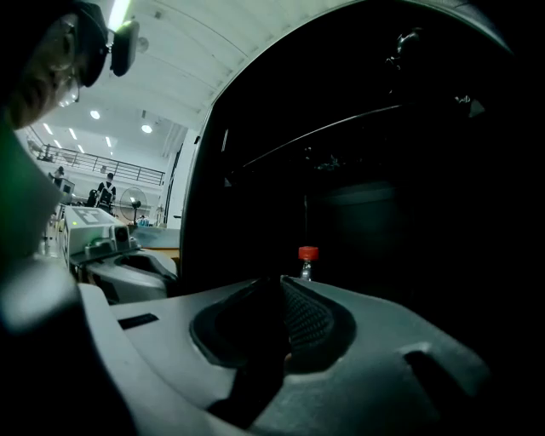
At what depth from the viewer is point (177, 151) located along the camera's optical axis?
5491 millimetres

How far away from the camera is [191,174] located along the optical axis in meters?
0.162

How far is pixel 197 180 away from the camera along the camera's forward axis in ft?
0.549

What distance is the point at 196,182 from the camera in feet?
0.542

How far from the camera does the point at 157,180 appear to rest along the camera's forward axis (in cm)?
550.2

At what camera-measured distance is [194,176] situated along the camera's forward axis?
0.163 m

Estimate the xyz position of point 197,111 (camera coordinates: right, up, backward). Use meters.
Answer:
(-1.432, 1.979, -1.836)

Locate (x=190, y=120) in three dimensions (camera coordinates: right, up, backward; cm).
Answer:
(-155.5, 177.6, -183.6)

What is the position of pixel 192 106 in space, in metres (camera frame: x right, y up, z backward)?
(-1.490, 2.002, -1.692)

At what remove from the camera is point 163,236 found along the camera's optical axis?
0.674m

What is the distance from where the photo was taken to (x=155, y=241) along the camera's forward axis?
2.062 feet

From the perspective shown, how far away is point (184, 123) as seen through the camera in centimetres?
180.1
